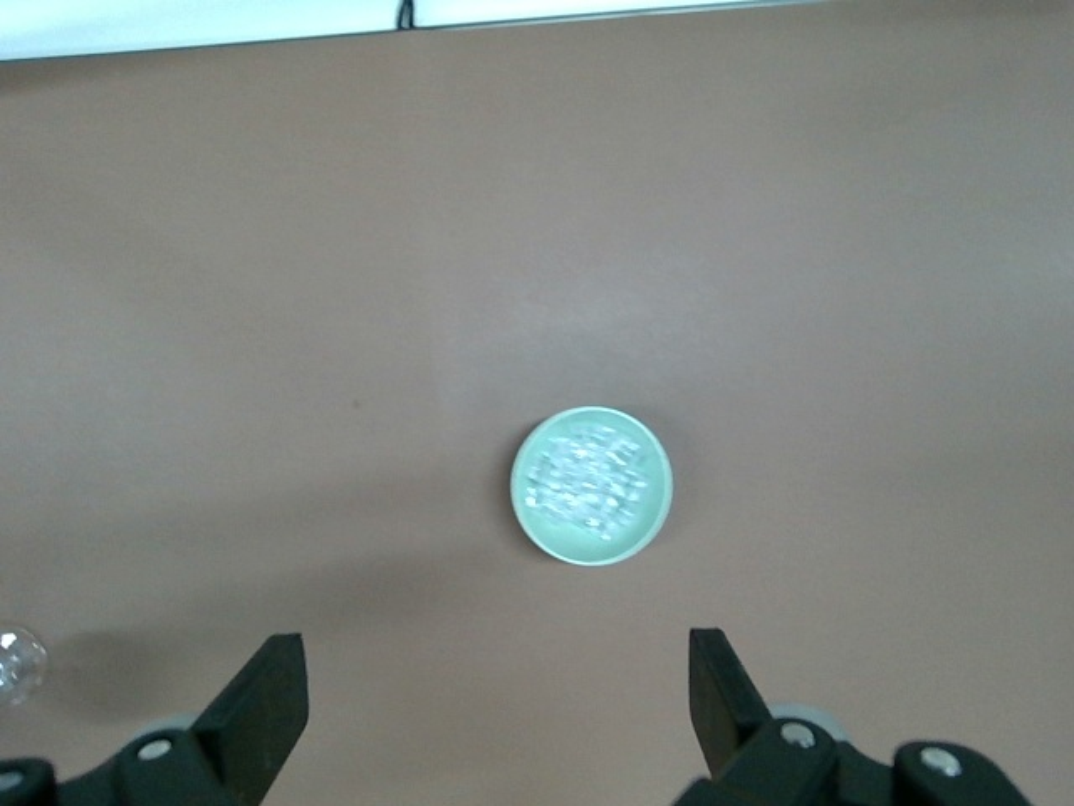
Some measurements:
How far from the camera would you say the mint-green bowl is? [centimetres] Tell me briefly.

In camera coordinates, the mint-green bowl has a depth of 57.6 cm.

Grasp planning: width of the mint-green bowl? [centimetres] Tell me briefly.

For the mint-green bowl, the width is 13.9 cm.

